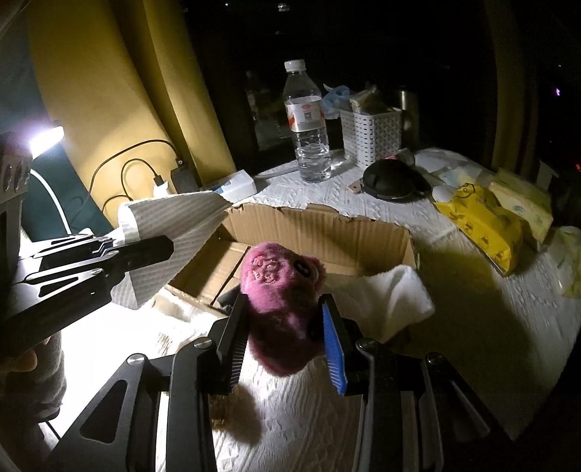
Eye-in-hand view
Check whether the distance from the camera to pixel (181, 98) exceeds 180 mm.
yep
What distance separates pixel (295, 144) from the camera?
Depth: 382 mm.
Estimate the depth separation of pixel (120, 163) relative to pixel (383, 276).
Looks like 139 mm.
